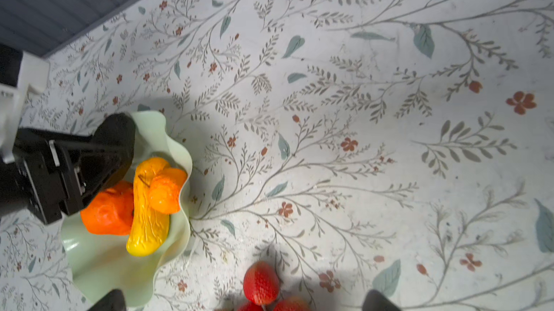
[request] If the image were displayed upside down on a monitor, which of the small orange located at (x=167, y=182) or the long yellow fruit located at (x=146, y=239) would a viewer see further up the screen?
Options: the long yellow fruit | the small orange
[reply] the long yellow fruit
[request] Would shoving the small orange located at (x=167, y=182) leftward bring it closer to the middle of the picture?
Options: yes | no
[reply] no
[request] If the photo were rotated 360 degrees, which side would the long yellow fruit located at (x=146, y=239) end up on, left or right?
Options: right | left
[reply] left
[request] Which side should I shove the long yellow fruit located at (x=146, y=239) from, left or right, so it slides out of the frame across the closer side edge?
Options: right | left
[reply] right
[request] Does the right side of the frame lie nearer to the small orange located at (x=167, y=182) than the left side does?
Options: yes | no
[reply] no
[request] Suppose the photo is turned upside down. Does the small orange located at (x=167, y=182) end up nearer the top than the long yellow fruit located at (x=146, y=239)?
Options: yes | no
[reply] no
